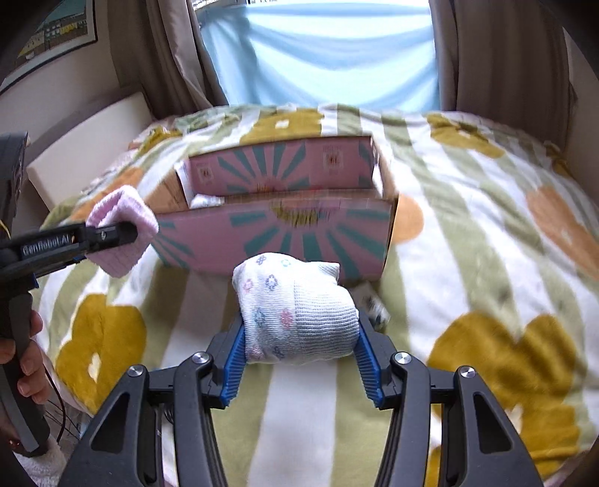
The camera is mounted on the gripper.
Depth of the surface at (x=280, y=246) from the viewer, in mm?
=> 232 millimetres
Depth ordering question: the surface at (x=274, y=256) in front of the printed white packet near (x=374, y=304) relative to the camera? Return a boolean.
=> True
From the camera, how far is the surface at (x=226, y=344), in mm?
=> 84 millimetres
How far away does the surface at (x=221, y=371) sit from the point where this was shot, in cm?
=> 7 centimetres
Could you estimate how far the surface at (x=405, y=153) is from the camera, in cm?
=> 47 centimetres
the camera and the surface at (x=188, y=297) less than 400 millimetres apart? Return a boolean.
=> True
